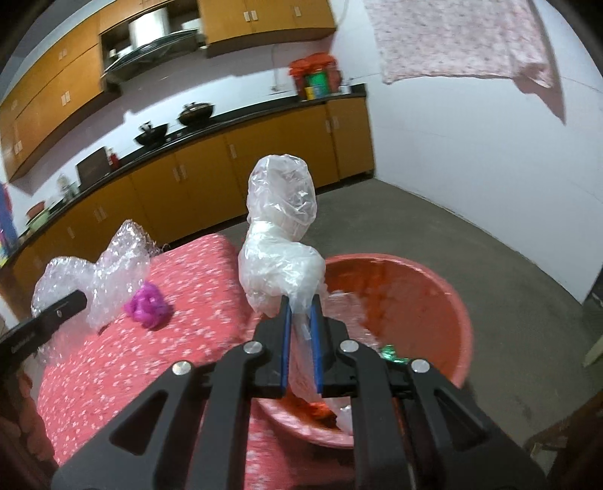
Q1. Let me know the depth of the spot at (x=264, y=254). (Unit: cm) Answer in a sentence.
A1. Its depth is about 13 cm.

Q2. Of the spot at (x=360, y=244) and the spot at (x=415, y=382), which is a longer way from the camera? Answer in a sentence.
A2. The spot at (x=360, y=244) is deeper.

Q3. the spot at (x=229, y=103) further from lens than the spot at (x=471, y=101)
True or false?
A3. True.

